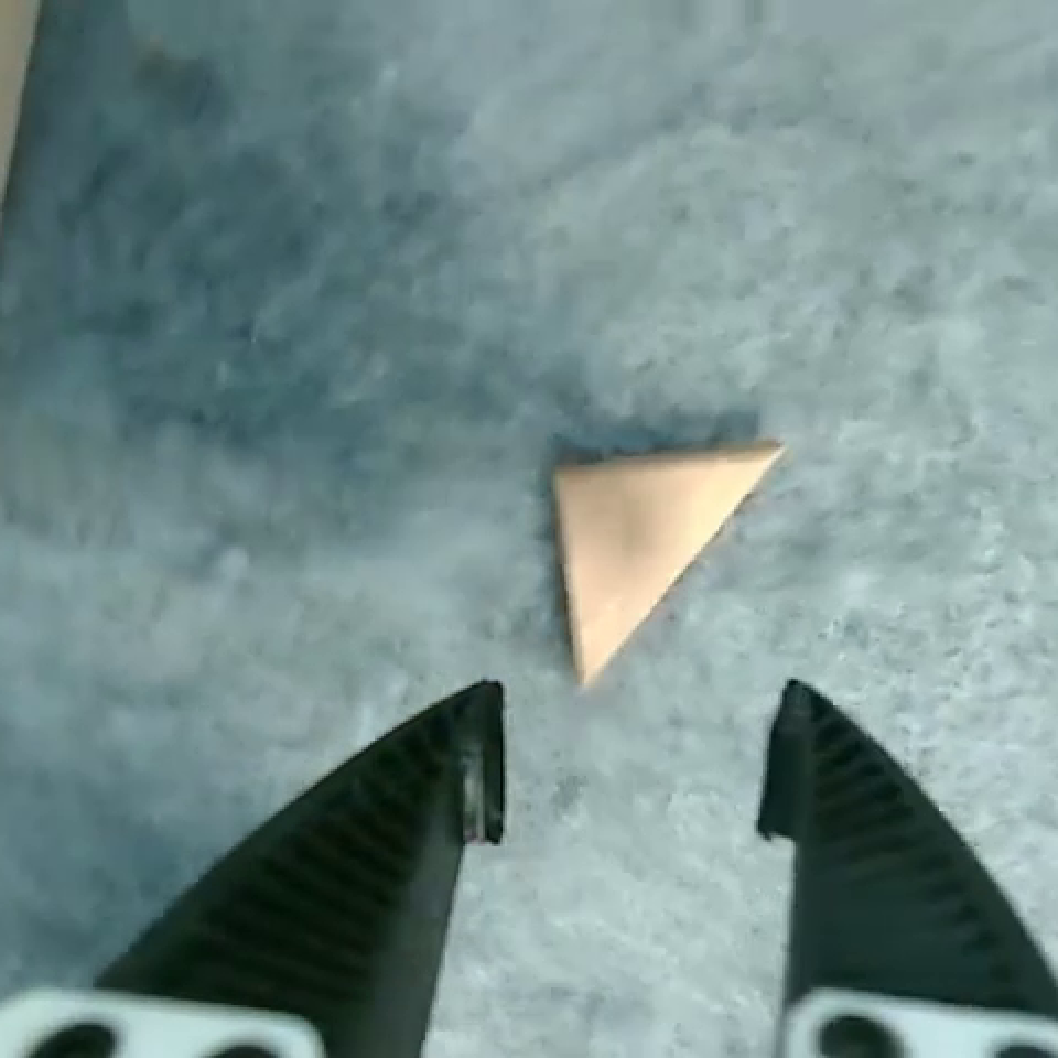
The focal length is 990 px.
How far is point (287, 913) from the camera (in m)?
0.09
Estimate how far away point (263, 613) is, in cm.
15.5
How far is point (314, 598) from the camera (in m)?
0.15
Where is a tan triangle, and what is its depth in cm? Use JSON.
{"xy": [642, 516], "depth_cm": 14.6}
